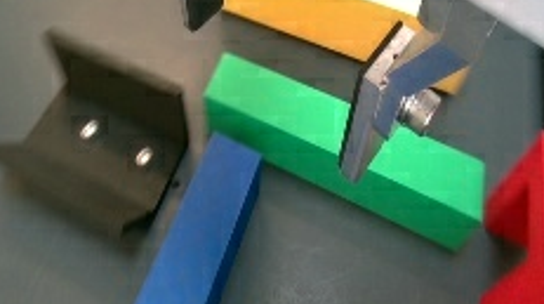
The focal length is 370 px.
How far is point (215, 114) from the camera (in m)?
0.282
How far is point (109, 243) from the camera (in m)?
0.261
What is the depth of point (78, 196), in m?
0.238
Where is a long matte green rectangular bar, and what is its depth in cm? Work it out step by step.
Location: (434, 189)
Edges: (209, 82), (481, 212)
Apparent size = sqrt((481 - 209)^2 + (212 - 82)^2) = 301 px
True size ≈ 19.8 cm
Distance = focal length * true size / apparent size = 370 * 19.8 / 301 = 24.3 cm
